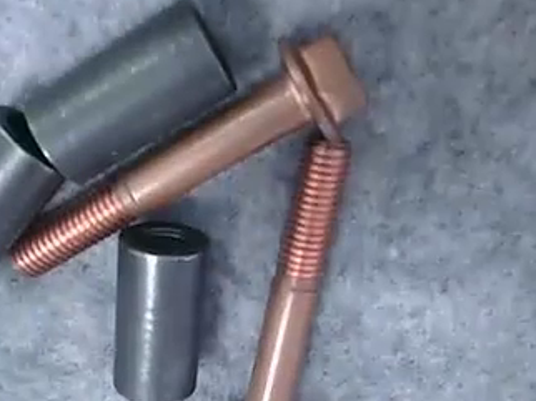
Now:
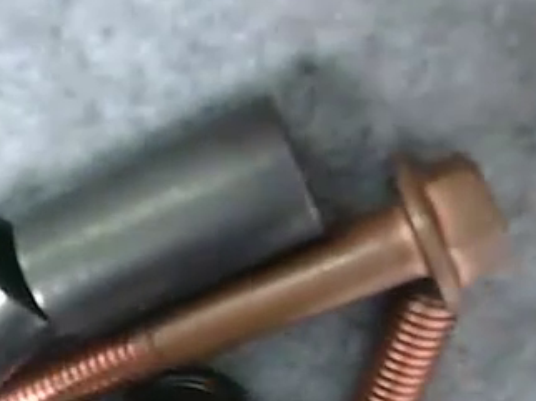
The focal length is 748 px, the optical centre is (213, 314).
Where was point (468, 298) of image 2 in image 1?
[360, 145]
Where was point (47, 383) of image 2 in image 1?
[58, 231]
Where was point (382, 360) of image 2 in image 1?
[300, 196]
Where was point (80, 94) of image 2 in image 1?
[64, 14]
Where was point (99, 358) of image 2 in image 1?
[92, 206]
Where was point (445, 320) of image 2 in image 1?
[341, 158]
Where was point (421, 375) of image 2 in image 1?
[331, 203]
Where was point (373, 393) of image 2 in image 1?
[298, 223]
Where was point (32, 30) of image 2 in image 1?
out of view
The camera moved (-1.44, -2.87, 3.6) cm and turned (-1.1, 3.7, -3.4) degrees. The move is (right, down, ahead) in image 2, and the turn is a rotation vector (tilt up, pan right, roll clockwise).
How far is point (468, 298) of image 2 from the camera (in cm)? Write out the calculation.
In image 1: (360, 145)
Lens distortion: small
Without the rotation = (360, 145) rotated by (1.1, -3.7, 3.4) degrees = (321, 139)
Shift in y = 139 - 298 = -159 px
Pixels from centre = 139 - 314 = -175 px
Depth = (focal length * move down - pixels from centre * move ahead) / shift = (748 * (-2.87) - (-175) * 3.6) / (-159) = (-2146.76 - (-630)) / (-159) = -1516.76 / (-159) = 9.5 cm
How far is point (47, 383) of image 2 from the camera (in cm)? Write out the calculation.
In image 1: (58, 231)
Lens distortion: small
Without the rotation = (58, 231) rotated by (1.1, -3.7, 3.4) degrees = (12, 204)
Shift in y = 204 - 383 = -179 px
Pixels from centre = 204 - 314 = -110 px
Depth = (focal length * move down - pixels from centre * move ahead) / shift = (748 * (-2.87) - (-110) * 3.6) / (-179) = (-2146.76 - (-396)) / (-179) = -1750.76 / (-179) = 9.8 cm
